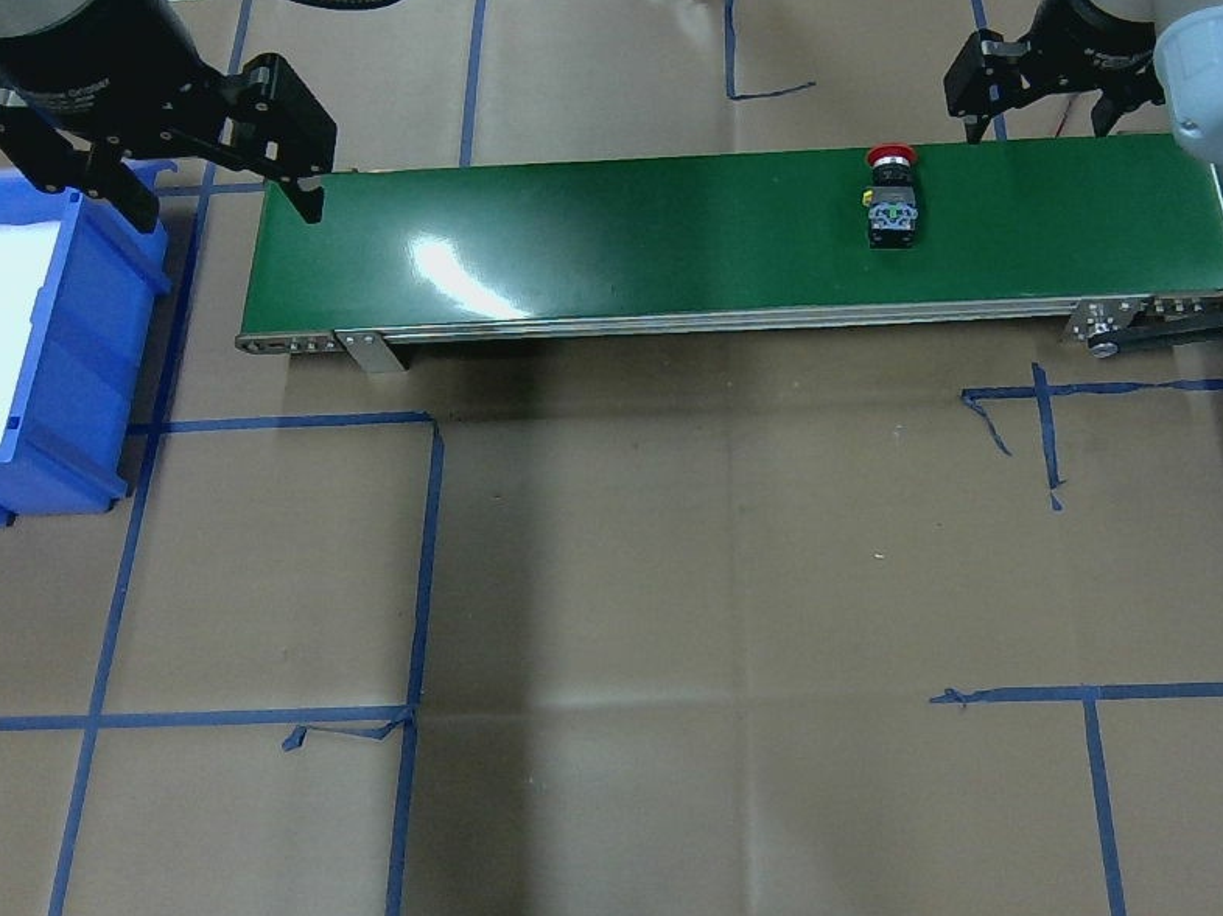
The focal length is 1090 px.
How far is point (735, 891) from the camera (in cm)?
73.7
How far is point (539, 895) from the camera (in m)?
0.74
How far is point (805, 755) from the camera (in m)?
0.77
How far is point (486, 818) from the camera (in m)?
0.77
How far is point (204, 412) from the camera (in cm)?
90.7
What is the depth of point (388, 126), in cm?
102.7
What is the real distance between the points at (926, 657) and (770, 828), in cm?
16.5
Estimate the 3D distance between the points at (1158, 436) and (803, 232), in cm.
32.3
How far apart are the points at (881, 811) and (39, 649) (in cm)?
64.5
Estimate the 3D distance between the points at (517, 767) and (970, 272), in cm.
50.0
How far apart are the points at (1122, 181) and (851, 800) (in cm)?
52.4
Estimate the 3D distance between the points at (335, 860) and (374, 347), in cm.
39.4
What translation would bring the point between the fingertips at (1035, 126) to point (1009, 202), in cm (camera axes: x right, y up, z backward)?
0.9, -3.4, -10.1
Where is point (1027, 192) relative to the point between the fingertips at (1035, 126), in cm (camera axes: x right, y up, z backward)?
2.4, -2.5, -10.2
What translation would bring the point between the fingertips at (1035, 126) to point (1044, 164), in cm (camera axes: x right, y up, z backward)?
4.0, 0.0, -11.1
